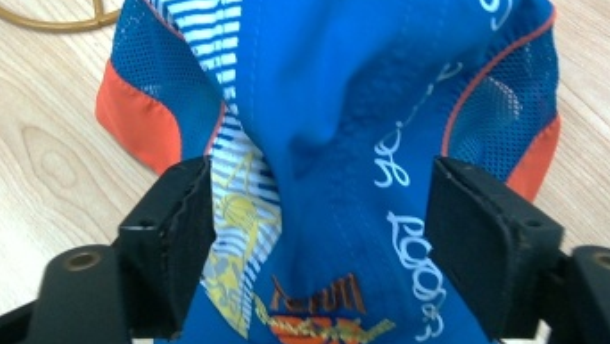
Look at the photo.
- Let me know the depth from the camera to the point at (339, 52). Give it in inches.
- 3.7 in.
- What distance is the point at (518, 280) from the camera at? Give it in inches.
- 2.8 in.
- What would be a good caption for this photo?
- Gripper over blue fabric with mesh panels
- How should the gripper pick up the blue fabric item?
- Pinch a fold of the cloth gently and lift slowly so the mesh doesn't snag.
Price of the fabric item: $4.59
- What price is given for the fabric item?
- The price given is $4.59.
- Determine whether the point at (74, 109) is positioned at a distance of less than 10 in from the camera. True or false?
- True.
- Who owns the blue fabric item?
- I can't tell who owns it from the photo.
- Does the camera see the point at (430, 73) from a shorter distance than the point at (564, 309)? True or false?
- False.
